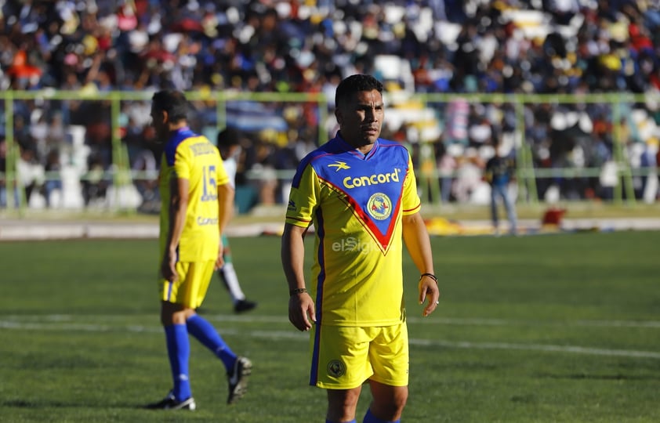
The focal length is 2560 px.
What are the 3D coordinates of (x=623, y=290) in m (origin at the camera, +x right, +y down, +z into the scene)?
(3.89, 1.04, 33.97)

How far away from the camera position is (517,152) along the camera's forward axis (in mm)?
72500

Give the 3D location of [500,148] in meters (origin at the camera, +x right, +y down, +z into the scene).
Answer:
(4.65, -1.72, 69.94)

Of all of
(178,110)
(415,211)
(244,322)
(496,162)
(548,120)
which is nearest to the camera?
(415,211)

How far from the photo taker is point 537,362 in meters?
21.6

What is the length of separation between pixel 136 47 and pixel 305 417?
53.7 metres

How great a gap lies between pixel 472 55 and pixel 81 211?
18.2 m

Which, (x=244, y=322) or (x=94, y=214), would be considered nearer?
(x=244, y=322)

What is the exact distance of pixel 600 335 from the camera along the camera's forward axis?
81.6 feet

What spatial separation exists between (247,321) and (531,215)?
42905 mm

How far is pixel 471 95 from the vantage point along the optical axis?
74125mm

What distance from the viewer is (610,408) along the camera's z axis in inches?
674

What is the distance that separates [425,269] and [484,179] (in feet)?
193

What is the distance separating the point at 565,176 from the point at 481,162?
261cm

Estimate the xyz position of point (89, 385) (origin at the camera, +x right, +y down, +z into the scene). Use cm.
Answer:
(-180, 131, 1925)

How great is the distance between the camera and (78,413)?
16.8 m

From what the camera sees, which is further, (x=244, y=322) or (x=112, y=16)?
(x=112, y=16)

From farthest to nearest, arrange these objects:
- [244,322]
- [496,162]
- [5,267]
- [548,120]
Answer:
[548,120] → [496,162] → [5,267] → [244,322]

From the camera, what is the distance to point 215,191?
1834cm

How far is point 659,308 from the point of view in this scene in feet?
97.3

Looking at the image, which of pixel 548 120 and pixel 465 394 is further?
pixel 548 120

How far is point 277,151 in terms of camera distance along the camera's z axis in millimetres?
67500

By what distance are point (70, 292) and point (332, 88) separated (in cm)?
3903
